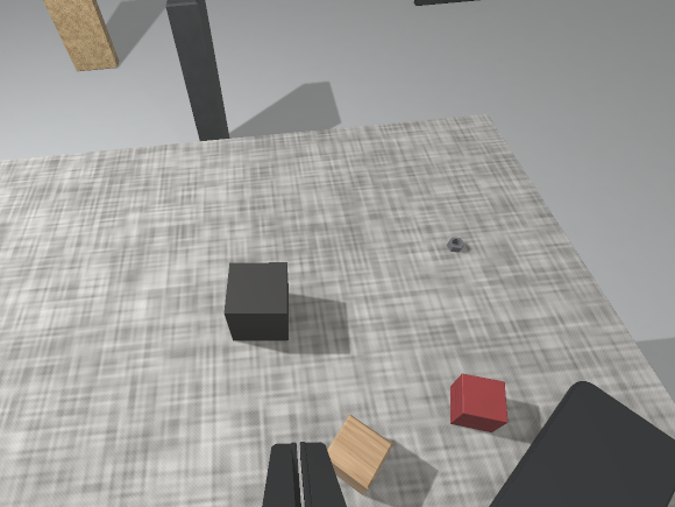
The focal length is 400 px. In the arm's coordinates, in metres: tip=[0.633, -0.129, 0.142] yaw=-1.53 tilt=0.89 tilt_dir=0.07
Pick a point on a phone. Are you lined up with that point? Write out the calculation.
Phone: pixel (584, 486)
Going straight down, the gripper lands at: (300, 501)
Gap right in the image ≈ 0.185 m
Gap up in the image ≈ 0.000 m
Image right, in the arm's axes = (cos(yaw), sin(yaw)) = (cos(-1.53), sin(-1.53)) = (0.041, -0.999)
Image up, in the arm's axes = (-sin(yaw), cos(yaw)) = (0.999, 0.041)
Move = gap right × image right + gap up × image up = 0.185 × (0.041, -0.999) + 0.000 × (0.999, 0.041) = (0.008, -0.185) m
Target = tip + move = (0.633, -0.129) + (0.008, -0.185) = (0.641, -0.314) m
Length of the move = √(0.008² + (-0.185)²) = 0.185 m
Lined up (within 0.02 m)? 0.185 ≥ 0.02, so no
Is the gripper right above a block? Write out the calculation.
Block: pixel (357, 453)
Going straight down, the gripper lands at: (300, 501)
Gap right in the image ≈ 0.038 m
Gap up in the image ≈ 0.021 m
Image right, in the arm's axes = (cos(yaw), sin(yaw)) = (cos(-1.53), sin(-1.53)) = (0.041, -0.999)
Image up, in the arm's axes = (-sin(yaw), cos(yaw)) = (0.999, 0.041)
Move = gap right × image right + gap up × image up = 0.038 × (0.041, -0.999) + 0.021 × (0.999, 0.041) = (0.023, -0.037) m
Target = tip + move = (0.633, -0.129) + (0.023, -0.037) = (0.656, -0.166) m
Length of the move = √(0.023² + (-0.037)²) = 0.044 m
Lined up (within 0.02 m)? 0.044 ≥ 0.02, so no
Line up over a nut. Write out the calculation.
Nut: pixel (456, 241)
Going straight down, the gripper lands at: (300, 501)
Gap right in the image ≈ 0.163 m
Gap up in the image ≈ 0.212 m
Image right, in the arm's axes = (cos(yaw), sin(yaw)) = (cos(-1.53), sin(-1.53)) = (0.041, -0.999)
Image up, in the arm's axes = (-sin(yaw), cos(yaw)) = (0.999, 0.041)
Move = gap right × image right + gap up × image up = 0.163 × (0.041, -0.999) + 0.212 × (0.999, 0.041) = (0.218, -0.154) m
Target = tip + move = (0.633, -0.129) + (0.218, -0.154) = (0.851, -0.283) m
Length of the move = √(0.218² + (-0.154)²) = 0.267 m
Already lined up (within 0.02 m)? 0.267 ≥ 0.02, so no
